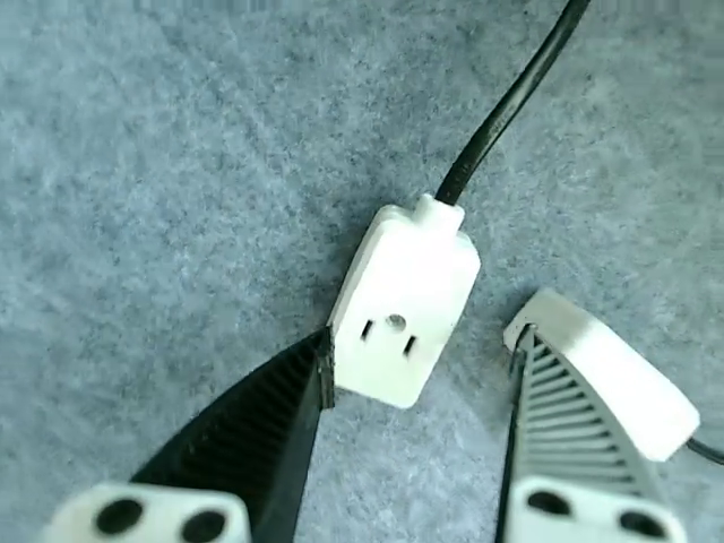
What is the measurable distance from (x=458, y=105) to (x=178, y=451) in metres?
0.11

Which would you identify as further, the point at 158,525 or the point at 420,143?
the point at 420,143

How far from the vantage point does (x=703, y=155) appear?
148 millimetres

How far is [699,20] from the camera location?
0.14m

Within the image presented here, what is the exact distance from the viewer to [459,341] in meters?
0.16

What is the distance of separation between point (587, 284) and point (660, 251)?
0.076 ft

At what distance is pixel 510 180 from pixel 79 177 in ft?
0.40

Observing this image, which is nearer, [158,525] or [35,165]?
[158,525]

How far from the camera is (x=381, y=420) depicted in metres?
0.17

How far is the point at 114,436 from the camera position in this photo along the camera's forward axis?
0.16 m

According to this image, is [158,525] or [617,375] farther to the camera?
[617,375]

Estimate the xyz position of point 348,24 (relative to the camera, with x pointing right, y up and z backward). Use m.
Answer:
(-0.004, 0.066, -0.135)

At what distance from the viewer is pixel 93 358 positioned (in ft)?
0.52

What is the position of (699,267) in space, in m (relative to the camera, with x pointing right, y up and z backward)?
(0.102, 0.002, -0.156)

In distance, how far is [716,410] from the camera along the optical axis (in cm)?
16.7

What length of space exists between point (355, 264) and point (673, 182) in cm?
9.6

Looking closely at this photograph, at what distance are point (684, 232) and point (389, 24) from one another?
0.10 metres

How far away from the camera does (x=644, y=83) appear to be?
0.14m

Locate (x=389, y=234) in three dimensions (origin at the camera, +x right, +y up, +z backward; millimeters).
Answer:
(7, 10, -125)

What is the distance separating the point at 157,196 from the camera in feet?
0.48
